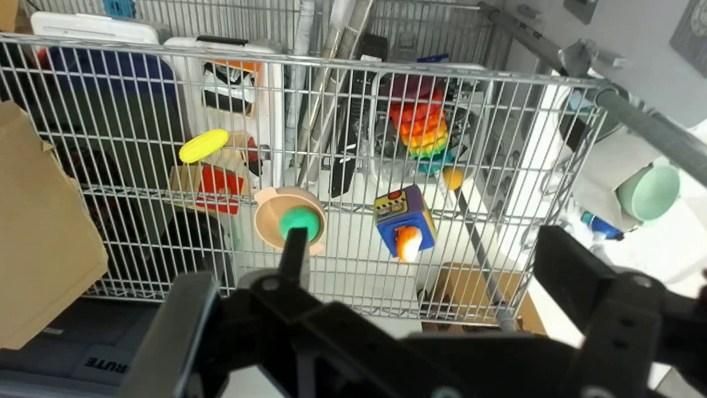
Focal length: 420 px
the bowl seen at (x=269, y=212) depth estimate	28.1 inches
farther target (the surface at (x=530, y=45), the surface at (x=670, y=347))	The surface at (x=530, y=45)
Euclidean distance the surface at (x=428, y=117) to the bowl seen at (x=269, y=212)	19.6 inches
